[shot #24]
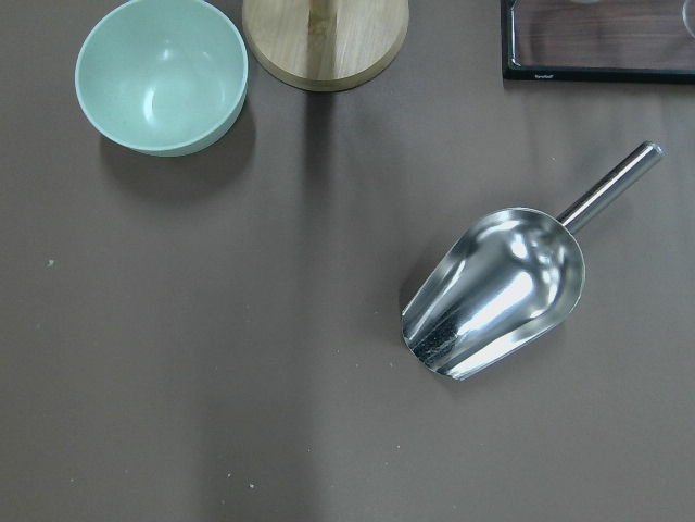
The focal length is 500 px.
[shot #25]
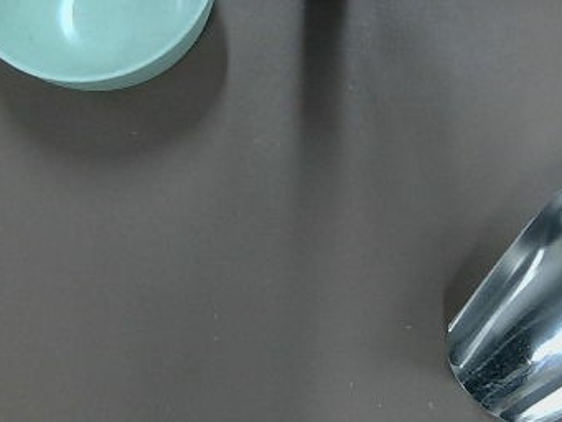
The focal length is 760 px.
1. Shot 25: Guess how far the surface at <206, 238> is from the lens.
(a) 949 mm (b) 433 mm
(b) 433 mm
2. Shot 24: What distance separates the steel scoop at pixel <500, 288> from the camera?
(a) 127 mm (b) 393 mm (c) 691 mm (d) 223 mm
(b) 393 mm
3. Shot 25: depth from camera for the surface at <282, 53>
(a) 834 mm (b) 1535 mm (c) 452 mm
(c) 452 mm
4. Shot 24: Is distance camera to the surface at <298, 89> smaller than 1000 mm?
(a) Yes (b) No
(a) Yes
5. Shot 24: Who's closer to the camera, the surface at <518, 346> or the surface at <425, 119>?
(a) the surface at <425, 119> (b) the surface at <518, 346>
(b) the surface at <518, 346>
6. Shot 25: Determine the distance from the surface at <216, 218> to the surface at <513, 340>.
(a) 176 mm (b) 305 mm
(a) 176 mm
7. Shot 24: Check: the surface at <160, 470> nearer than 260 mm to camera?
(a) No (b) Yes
(a) No
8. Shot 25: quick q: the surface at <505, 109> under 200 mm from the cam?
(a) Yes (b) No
(b) No
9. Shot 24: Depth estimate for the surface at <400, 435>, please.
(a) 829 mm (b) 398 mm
(b) 398 mm
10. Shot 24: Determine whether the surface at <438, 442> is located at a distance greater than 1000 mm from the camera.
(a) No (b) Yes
(a) No
